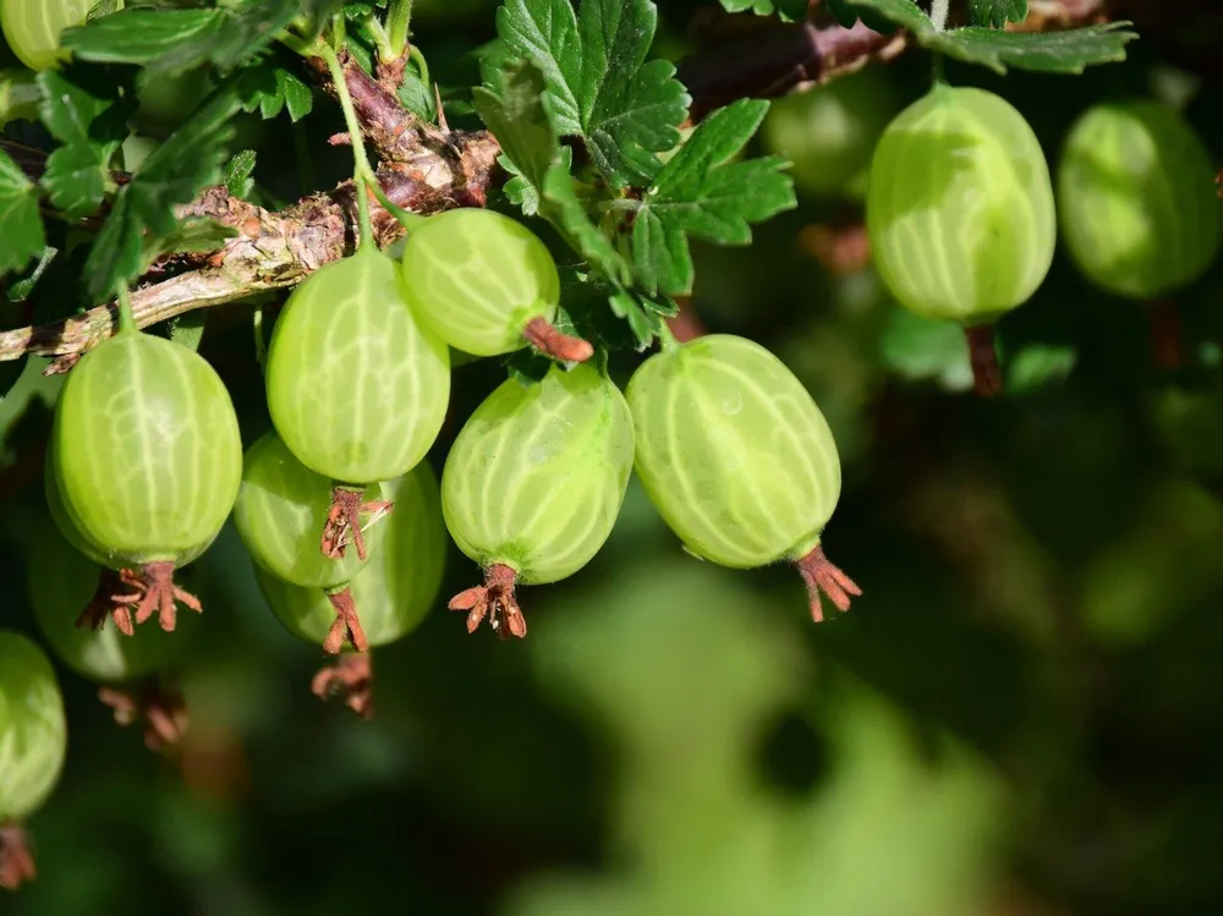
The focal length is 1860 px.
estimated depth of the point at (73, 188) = 0.15 meters
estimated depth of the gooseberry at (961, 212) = 0.16 meters
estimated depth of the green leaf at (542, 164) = 0.15 meters
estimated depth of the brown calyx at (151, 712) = 0.19 meters
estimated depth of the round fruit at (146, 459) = 0.15 meters
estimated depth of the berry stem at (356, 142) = 0.15 meters
